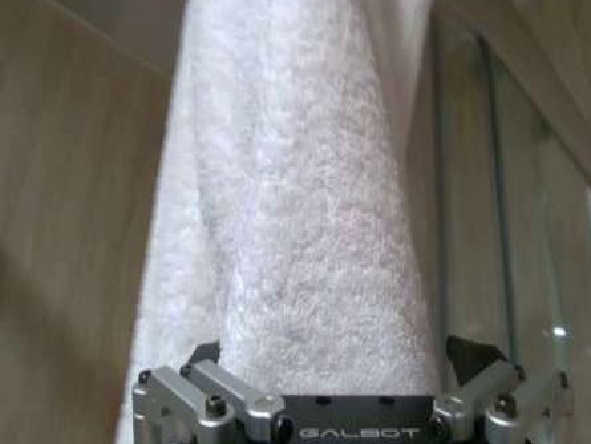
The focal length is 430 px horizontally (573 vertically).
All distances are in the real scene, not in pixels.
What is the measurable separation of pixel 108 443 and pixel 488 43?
2.993 feet

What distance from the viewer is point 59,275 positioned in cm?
93.2

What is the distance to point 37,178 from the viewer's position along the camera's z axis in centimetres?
93.7

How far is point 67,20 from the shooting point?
1017 millimetres

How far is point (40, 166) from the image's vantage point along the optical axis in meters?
0.94

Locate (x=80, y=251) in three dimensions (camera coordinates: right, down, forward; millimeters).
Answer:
(-461, 47, 966)

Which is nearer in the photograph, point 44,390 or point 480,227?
point 480,227

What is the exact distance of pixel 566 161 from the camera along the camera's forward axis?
1.819 feet

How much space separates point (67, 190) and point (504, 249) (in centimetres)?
90.5

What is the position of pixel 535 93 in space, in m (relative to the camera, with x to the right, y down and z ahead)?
(0.271, -0.108, 0.469)

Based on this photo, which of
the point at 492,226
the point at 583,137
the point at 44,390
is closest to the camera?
the point at 492,226

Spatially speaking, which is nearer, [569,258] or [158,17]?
[569,258]

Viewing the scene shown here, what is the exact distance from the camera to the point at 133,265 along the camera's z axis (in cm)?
103.0

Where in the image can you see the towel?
(307, 146)

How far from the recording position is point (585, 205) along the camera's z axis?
24.15 inches

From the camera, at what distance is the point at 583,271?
2.031 ft

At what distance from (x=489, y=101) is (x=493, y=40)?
0.05 m

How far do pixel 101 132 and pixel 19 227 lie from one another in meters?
0.24
